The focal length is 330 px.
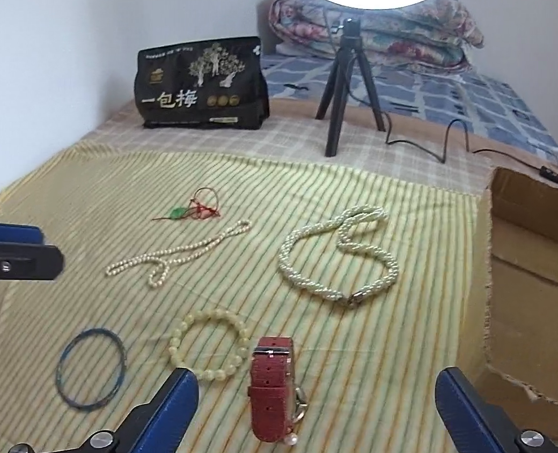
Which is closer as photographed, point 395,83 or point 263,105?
point 263,105

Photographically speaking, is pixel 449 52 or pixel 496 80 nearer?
pixel 449 52

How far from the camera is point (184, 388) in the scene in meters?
0.093

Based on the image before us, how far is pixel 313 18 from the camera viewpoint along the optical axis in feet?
3.314

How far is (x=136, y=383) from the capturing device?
199mm

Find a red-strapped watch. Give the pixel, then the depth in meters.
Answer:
(273, 391), 0.146 meters

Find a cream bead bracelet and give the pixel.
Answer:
(174, 348)

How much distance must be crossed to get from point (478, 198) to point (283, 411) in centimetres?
34.7

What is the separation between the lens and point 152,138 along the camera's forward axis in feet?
1.685

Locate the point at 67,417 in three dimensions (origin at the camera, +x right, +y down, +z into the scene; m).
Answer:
(-0.162, 0.129, 0.176)

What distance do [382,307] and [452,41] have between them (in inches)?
42.12

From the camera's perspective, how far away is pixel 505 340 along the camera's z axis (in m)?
0.198

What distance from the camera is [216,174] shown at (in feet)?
1.312

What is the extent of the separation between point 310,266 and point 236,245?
0.072 metres

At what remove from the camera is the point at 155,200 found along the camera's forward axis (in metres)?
0.367

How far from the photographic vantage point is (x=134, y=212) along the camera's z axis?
1.155ft

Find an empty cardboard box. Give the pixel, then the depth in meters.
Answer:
[549,332], 0.198 meters

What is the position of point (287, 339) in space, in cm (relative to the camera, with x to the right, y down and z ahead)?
(0.4, 6.4, 18.2)

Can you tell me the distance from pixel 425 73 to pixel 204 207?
1029 millimetres

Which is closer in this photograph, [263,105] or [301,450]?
[301,450]
